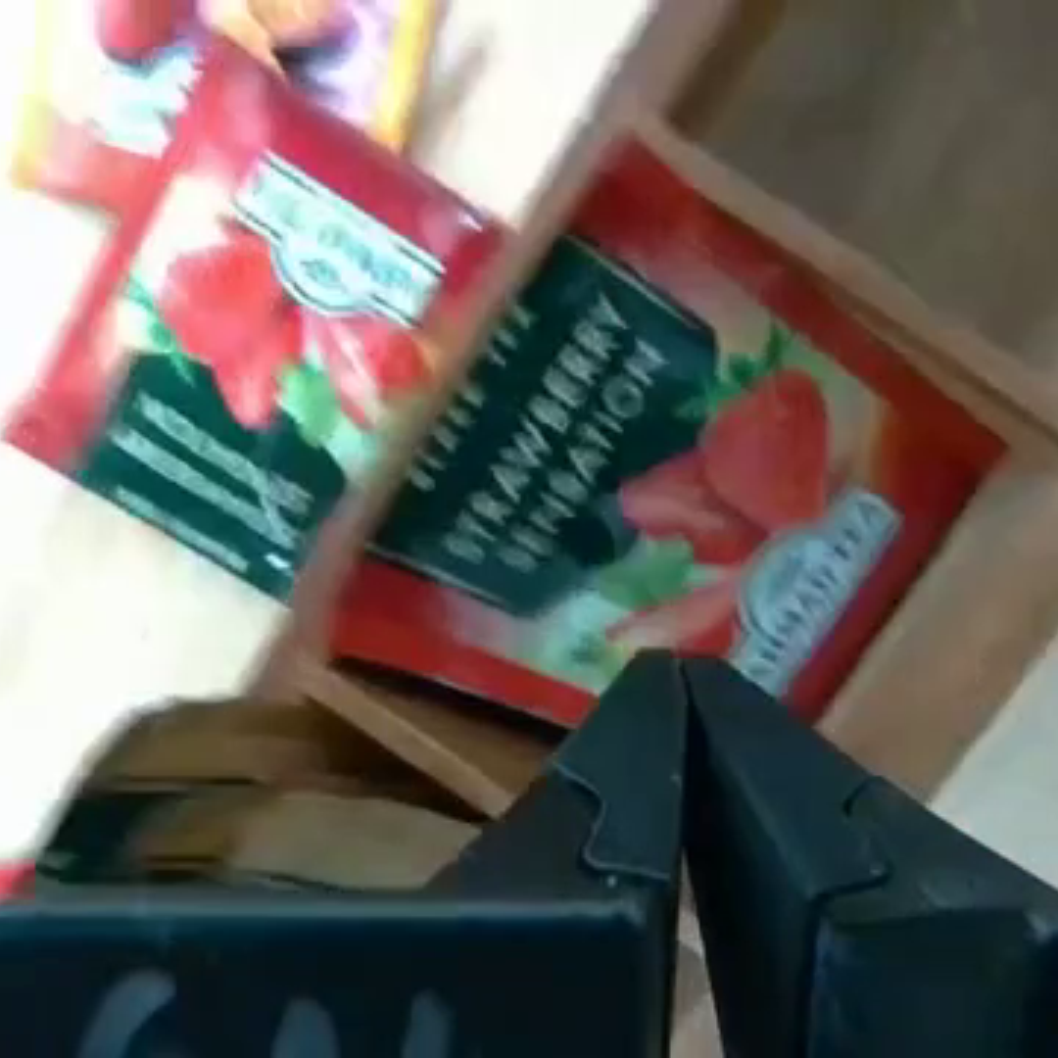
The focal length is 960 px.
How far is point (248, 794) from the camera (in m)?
0.107
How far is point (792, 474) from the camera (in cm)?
12.2
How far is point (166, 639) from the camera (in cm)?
17.3
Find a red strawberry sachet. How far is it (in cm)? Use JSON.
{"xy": [236, 368], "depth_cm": 15.8}
